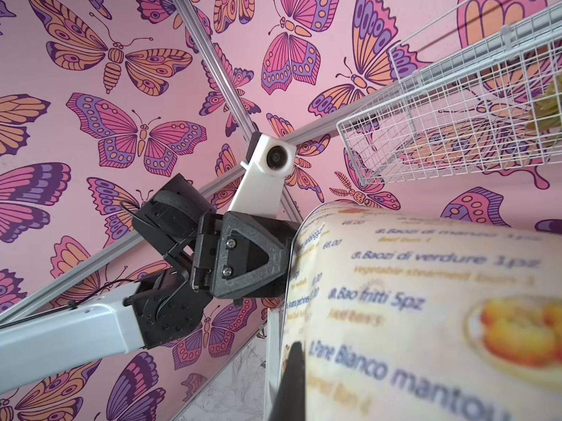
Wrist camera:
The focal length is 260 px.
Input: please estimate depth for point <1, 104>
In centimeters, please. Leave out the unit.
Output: 57.7
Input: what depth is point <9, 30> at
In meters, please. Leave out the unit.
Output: 0.584
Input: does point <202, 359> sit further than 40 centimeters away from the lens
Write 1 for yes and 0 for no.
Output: 1
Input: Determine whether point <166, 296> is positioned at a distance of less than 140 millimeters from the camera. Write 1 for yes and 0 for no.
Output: 0
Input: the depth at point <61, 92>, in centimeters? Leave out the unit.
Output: 62.1
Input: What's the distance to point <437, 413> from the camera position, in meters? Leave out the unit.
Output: 0.052
